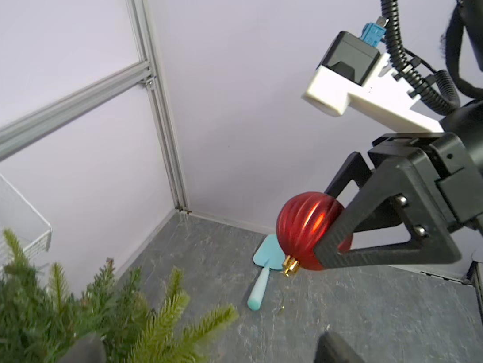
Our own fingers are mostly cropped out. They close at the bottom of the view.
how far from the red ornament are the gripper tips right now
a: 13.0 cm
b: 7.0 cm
a

